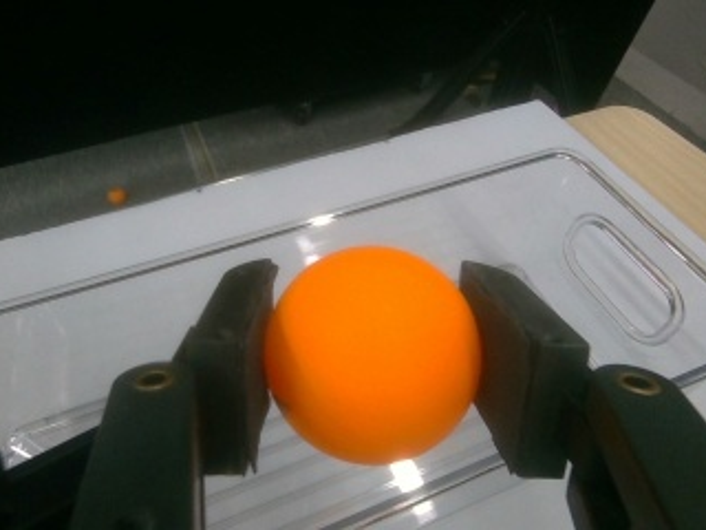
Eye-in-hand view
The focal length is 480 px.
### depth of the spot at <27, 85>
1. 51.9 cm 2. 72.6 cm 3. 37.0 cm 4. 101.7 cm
4. 101.7 cm

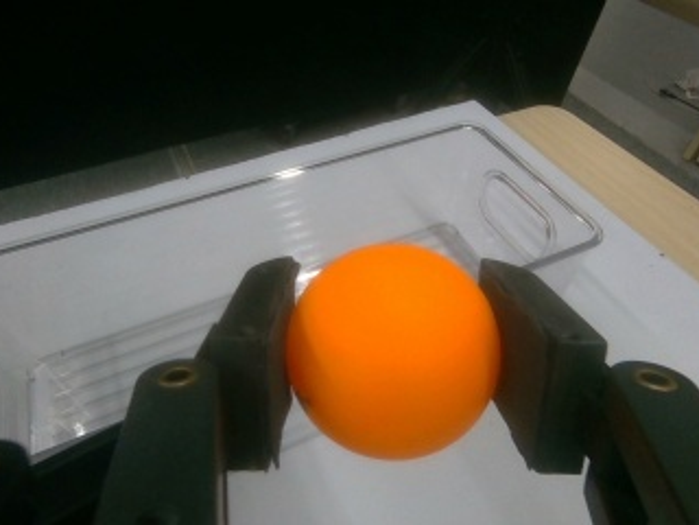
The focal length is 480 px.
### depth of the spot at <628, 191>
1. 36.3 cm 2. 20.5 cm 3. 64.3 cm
1. 36.3 cm

